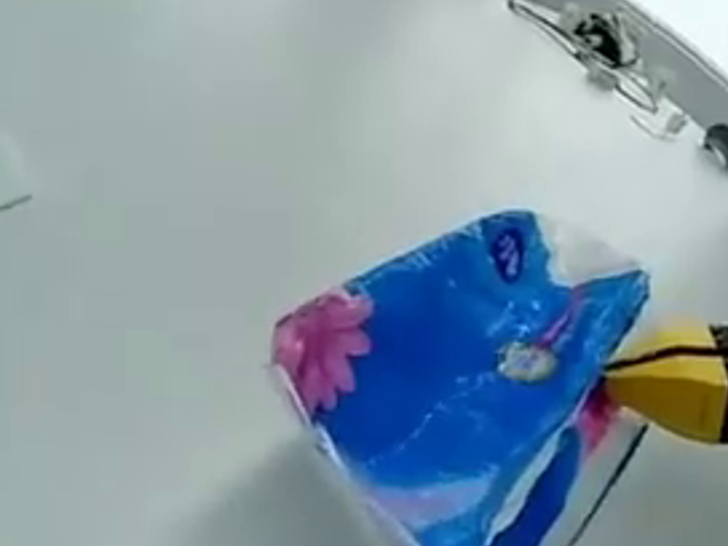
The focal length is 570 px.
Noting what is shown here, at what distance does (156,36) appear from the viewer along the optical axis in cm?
34.5

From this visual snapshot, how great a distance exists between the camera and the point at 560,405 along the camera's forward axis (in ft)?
0.482

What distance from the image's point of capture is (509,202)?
36.8 centimetres

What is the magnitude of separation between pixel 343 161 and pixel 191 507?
215 millimetres

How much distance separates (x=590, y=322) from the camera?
0.168m

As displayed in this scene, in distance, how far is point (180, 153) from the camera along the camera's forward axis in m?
0.261

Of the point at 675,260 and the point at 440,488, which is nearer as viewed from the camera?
the point at 440,488

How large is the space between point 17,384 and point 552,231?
0.189 meters

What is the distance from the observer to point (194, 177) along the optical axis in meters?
0.252

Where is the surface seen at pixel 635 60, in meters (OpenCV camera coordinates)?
(0.710, -0.603, 1.330)

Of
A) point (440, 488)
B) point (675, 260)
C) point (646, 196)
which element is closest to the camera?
point (440, 488)

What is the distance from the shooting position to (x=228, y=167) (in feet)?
0.879

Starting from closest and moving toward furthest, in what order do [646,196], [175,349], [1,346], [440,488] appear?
[440,488], [1,346], [175,349], [646,196]

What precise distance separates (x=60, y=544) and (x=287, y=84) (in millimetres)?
310

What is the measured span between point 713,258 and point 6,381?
613mm

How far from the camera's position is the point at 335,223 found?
0.271 m

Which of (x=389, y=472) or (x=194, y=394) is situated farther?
(x=194, y=394)

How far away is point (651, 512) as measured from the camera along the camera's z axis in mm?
217

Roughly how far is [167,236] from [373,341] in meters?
0.109

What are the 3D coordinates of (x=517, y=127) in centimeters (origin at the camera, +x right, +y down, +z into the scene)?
(13.7, -13.6, 49.2)

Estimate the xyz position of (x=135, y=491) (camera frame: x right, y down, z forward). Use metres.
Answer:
(-0.066, 0.059, 0.143)

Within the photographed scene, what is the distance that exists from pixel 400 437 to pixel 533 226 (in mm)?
95

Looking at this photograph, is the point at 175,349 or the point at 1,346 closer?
the point at 1,346
